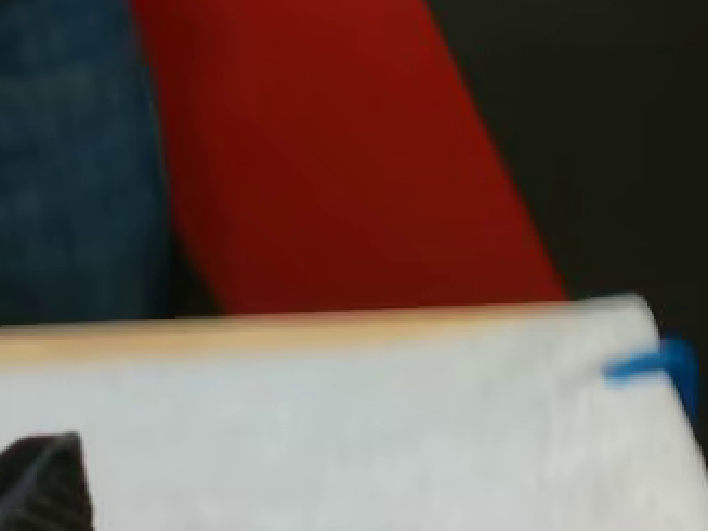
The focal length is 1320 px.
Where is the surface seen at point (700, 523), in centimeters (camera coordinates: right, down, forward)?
(17.4, 12.9, 66.2)

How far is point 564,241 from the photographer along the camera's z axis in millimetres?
1143

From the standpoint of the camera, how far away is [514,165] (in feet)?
3.637

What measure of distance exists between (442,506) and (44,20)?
41.4 centimetres

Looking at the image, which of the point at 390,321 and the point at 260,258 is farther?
the point at 260,258

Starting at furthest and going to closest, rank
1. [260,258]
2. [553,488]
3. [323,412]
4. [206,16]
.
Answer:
[260,258] > [206,16] > [323,412] > [553,488]

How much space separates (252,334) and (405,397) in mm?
124

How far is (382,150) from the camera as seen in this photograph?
1.106m

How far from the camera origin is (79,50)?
87.7cm

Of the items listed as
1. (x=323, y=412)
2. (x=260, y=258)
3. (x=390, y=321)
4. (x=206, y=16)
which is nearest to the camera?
(x=323, y=412)

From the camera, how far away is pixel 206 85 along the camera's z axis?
3.539ft

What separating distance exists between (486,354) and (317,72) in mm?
359

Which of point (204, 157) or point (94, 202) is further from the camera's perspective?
point (204, 157)

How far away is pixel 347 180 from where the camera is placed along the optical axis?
3.678ft

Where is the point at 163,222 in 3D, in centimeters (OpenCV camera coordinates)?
(-14.2, -3.2, 98.7)

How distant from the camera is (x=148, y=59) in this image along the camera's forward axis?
1.062 m

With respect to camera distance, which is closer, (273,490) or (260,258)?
(273,490)

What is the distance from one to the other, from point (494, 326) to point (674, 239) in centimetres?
36.5

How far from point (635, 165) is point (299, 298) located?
31.8 centimetres

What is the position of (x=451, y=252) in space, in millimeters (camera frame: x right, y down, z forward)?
(86, -11, 1154)

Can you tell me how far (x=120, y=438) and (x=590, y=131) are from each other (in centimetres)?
51.4

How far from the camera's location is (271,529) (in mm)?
677

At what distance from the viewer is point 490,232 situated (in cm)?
114.3
